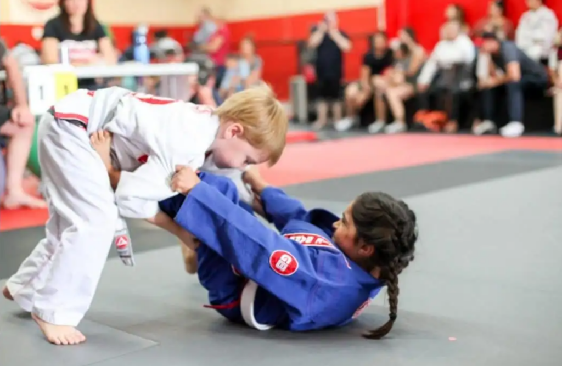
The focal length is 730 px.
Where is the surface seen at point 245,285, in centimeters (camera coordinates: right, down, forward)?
(-11, 31, 221)

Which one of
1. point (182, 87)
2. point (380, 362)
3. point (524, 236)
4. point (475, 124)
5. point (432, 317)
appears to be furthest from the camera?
point (475, 124)

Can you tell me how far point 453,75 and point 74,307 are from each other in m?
8.45

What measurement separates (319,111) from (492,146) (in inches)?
170

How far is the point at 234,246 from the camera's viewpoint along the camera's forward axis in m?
2.06

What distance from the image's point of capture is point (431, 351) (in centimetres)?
195

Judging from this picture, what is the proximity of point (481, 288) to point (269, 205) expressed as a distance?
31.0 inches

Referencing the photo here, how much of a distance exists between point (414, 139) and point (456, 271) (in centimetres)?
642

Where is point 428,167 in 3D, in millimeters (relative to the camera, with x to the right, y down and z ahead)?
(1219, -132, 6031)

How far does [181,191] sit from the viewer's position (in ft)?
6.89

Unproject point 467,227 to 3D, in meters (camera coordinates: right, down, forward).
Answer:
(0.90, 0.22, 3.53)

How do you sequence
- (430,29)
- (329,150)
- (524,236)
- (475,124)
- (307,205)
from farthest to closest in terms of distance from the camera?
(430,29)
(475,124)
(329,150)
(307,205)
(524,236)

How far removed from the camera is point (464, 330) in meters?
2.11

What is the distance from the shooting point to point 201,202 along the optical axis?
6.85 ft

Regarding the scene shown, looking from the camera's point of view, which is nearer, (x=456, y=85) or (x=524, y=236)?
(x=524, y=236)

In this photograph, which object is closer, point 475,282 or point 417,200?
point 475,282

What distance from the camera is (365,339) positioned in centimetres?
208

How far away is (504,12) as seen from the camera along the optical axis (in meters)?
10.5

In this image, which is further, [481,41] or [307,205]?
[481,41]

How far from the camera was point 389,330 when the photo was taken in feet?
6.73

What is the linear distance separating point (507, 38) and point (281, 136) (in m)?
8.33

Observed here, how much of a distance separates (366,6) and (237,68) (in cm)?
277

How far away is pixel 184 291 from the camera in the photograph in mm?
2631
